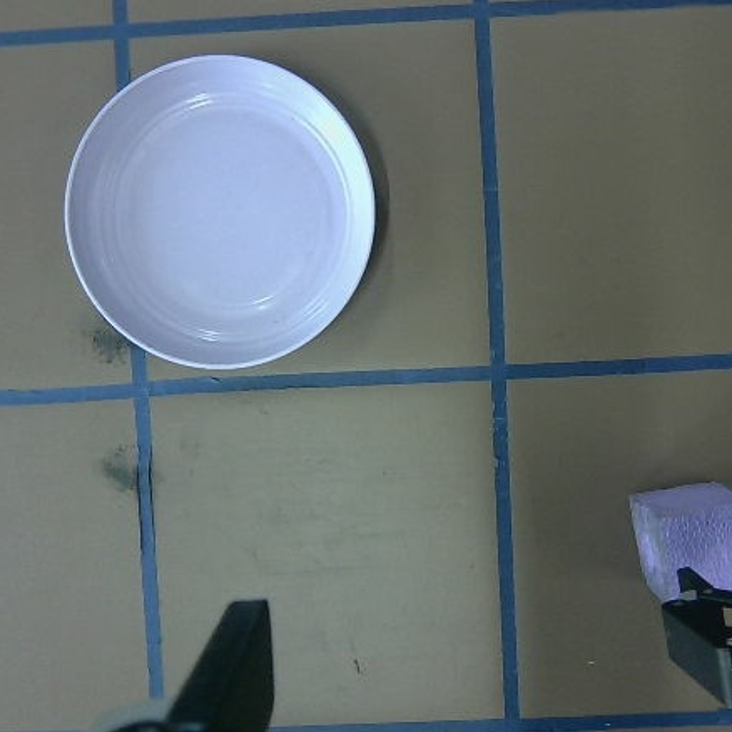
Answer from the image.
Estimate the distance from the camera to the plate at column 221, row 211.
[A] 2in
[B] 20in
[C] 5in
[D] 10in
B

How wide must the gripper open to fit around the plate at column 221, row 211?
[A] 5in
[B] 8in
B

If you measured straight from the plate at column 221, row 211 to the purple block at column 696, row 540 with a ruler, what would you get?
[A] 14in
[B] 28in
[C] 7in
A

